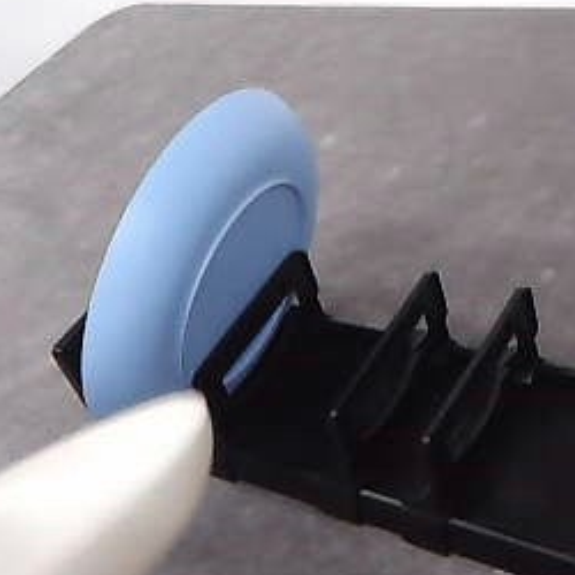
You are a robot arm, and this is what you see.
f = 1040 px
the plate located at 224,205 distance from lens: 48.7 centimeters
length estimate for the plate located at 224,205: 17.0 centimeters
